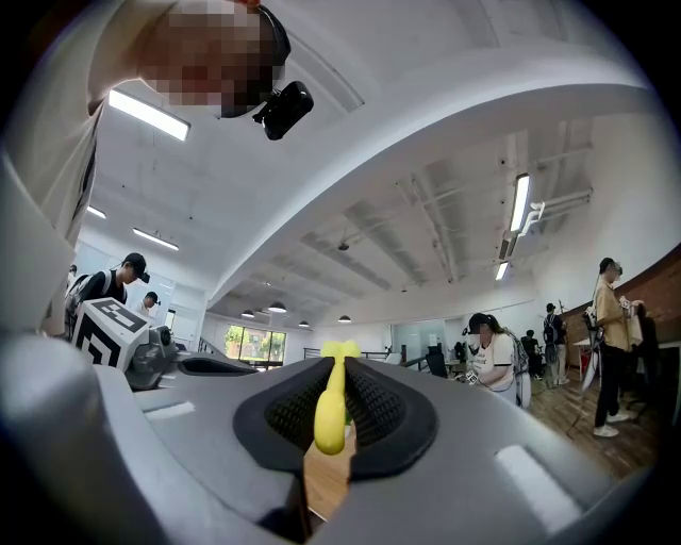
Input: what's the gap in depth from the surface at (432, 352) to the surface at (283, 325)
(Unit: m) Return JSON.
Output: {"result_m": 4.22}
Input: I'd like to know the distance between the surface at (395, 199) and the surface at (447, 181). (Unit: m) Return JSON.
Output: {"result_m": 0.90}
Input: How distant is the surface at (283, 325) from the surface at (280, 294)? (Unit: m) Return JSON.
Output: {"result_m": 1.46}
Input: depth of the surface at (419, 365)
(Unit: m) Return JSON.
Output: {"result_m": 2.61}
